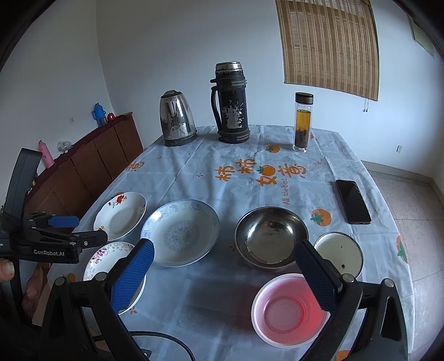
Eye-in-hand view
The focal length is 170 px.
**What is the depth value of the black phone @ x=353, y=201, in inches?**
14 inches.

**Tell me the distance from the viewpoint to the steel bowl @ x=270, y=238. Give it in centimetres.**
30 centimetres.

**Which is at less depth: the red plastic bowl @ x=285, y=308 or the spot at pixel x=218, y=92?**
The red plastic bowl @ x=285, y=308.

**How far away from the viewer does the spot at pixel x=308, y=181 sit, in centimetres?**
45 centimetres.

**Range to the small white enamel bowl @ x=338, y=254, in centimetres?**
27 centimetres.

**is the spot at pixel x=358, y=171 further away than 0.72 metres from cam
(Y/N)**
N.

